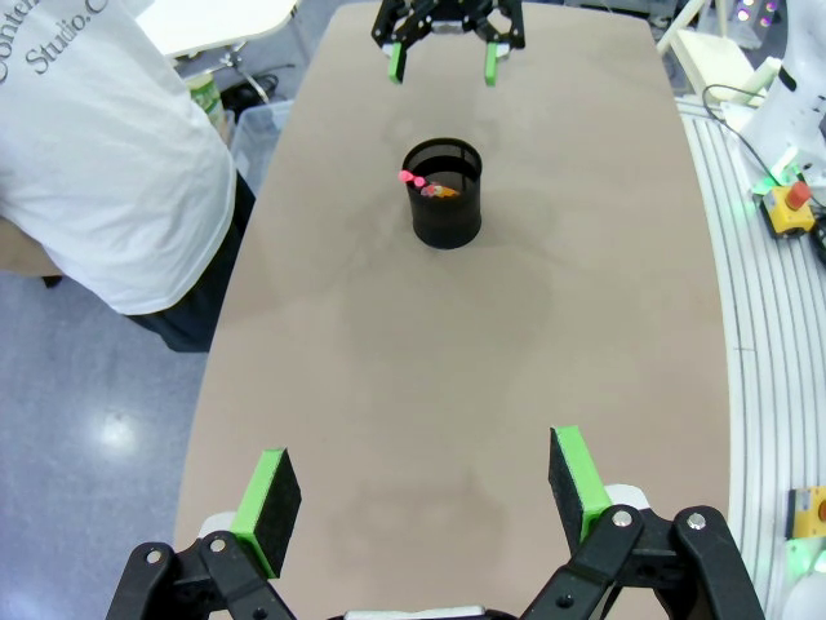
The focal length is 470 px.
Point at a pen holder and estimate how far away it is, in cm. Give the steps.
Position in the image: (445, 222)
Edges: (442, 138), (442, 248)
Span in pixels = 248 − 138 = 110 px
True span ≈ 12.4 cm
Distance from the camera = focal length × true span ÷ span in pixels = 470 × 12.4 ÷ 110 = 53.0 cm
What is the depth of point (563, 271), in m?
0.515
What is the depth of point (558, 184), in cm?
56.0
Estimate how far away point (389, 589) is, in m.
0.408
